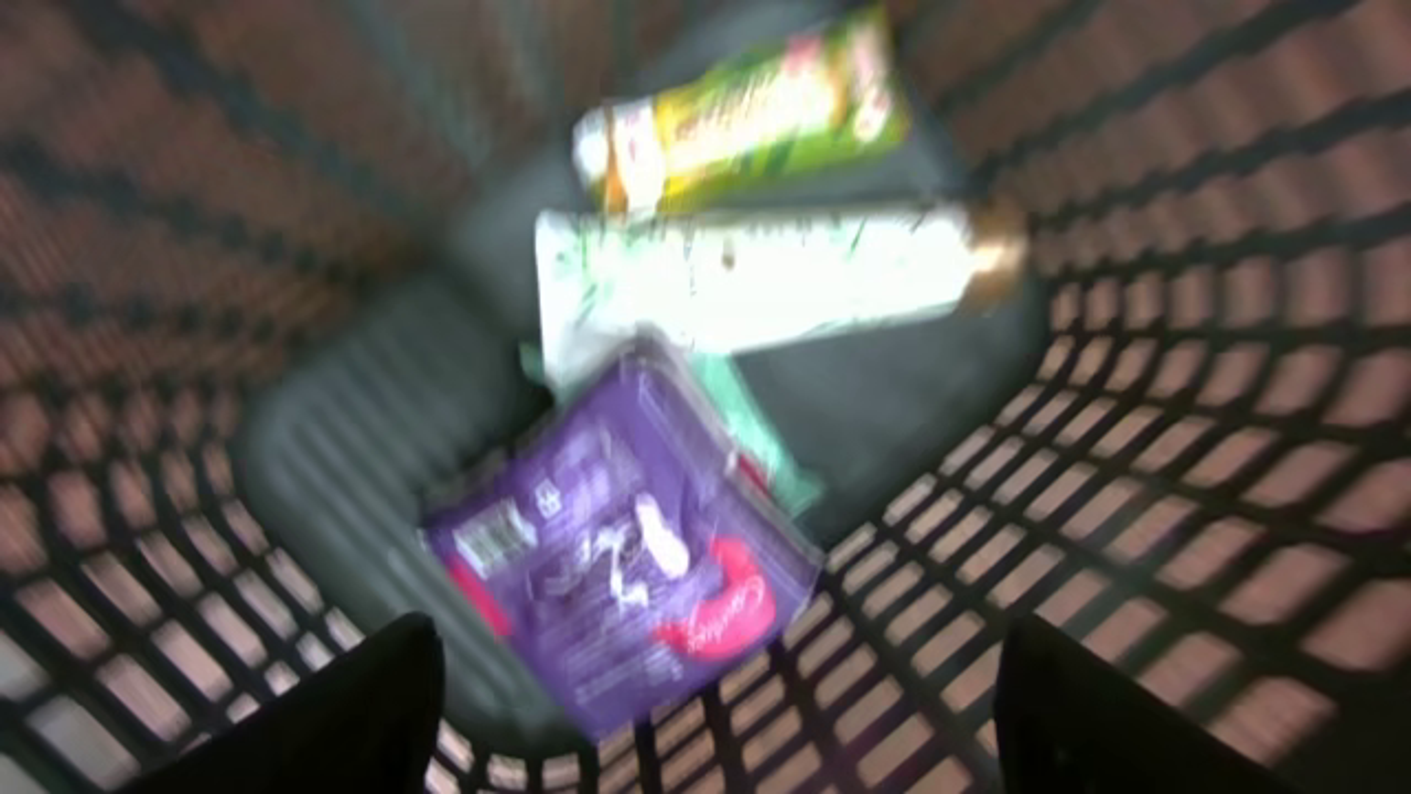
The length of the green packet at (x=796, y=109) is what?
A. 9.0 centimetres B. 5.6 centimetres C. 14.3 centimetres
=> C
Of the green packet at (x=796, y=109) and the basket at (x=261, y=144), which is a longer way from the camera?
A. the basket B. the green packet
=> B
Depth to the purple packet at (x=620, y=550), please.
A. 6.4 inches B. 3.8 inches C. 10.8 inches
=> C
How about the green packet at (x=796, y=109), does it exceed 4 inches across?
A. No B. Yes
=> A
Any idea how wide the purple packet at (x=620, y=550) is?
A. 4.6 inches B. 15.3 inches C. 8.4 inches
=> A
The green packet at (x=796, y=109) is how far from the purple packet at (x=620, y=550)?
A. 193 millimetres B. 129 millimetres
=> A
